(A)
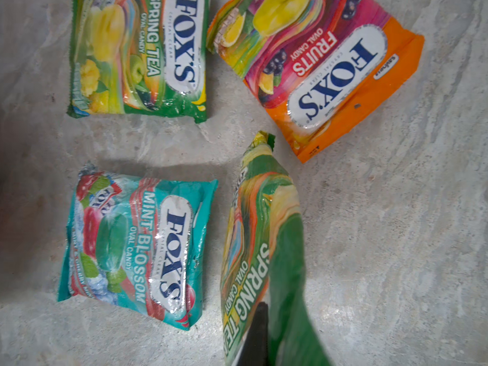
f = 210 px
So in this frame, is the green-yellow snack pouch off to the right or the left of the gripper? left
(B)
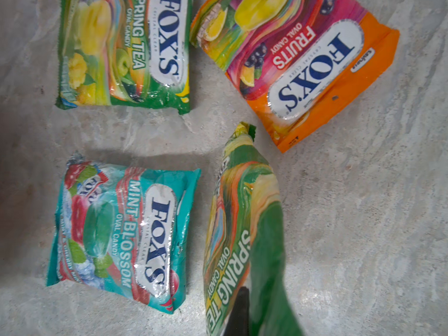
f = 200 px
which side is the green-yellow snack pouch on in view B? left
